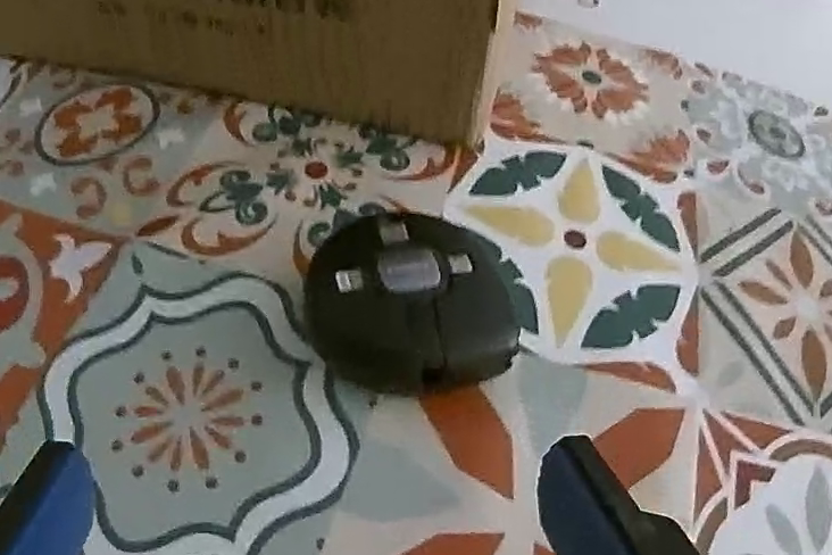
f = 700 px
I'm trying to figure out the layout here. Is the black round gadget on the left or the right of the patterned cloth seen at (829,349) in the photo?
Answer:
left
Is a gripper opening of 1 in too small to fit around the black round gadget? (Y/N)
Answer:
Y
